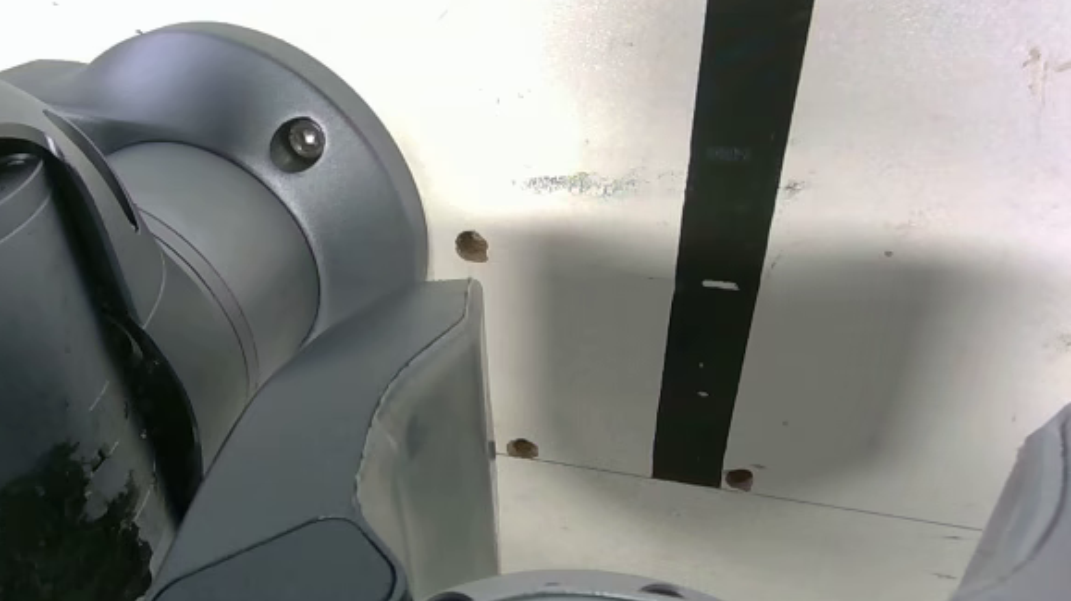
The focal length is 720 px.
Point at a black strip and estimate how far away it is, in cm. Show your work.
Location: (731, 222)
Edge pixels: (686, 183), (775, 200)
Size in pixels = sqrt((775 - 686)**2 + (200 - 183)**2) = 91 px
True size ~ 2.0 cm
Distance = focal length * true size / size in pixels = 720 * 2.0 / 91 = 15.8 cm
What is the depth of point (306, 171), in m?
0.17
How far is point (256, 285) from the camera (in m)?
0.16
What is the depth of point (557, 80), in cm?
16.0
